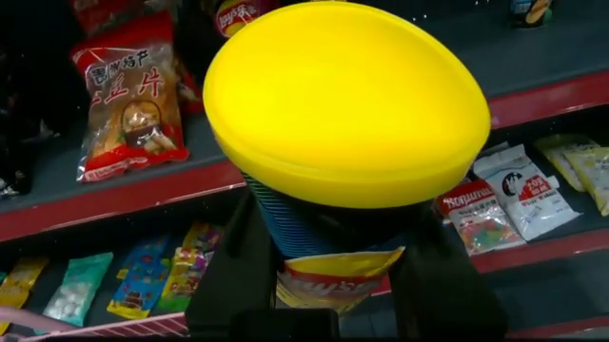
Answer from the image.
(1) What's the distance between pixel (497, 191) and pixel (115, 293), in centimetres? Tell me briefly.
Solution: Around 102.2 cm, point to point.
(2) So how far away from us is pixel (51, 154) in this picture, in centimetres? Tell me briefly.
Solution: Around 56.4 cm.
(3) Looking at this photo, is pixel (115, 293) or pixel (103, 36) farther from where the picture was taken? Tell me briefly.
Solution: I think pixel (115, 293).
(4) Tell me which of pixel (51, 195) and pixel (545, 297) sits nearer to the lens. Tell me briefly.
Solution: Pixel (51, 195), I think.
(5) quick check: pixel (497, 191) or pixel (110, 183) closer to cam? Tell me briefly.
Solution: Pixel (110, 183) is the nearer one.
(6) Straight-line distance, pixel (51, 195) to pixel (103, 36), in centimetres? Tell me briefly.
Solution: About 27.1 cm.
